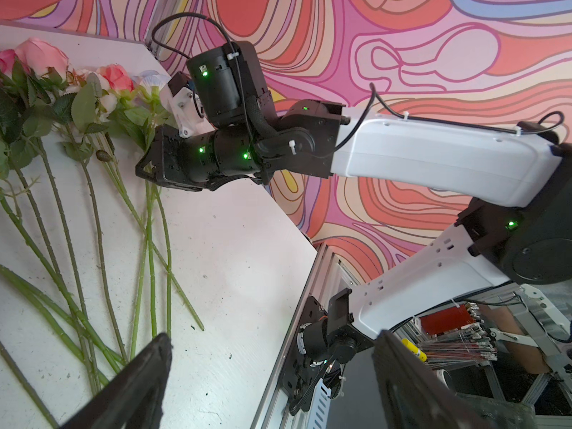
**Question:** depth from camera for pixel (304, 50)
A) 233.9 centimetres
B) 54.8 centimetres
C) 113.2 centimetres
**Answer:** B

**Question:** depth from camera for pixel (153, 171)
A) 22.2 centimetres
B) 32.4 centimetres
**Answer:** B

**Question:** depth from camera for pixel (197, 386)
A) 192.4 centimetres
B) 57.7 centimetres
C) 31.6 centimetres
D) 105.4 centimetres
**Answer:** C

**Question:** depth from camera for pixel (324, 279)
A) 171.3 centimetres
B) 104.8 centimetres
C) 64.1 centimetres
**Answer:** C

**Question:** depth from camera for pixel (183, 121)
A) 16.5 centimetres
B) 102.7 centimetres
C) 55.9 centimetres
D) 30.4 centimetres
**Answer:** D

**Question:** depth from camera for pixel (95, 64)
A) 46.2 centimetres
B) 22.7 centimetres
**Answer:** A

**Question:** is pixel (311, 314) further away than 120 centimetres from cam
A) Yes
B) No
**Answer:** B

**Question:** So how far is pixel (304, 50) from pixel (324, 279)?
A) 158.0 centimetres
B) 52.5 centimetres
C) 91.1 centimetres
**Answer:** B

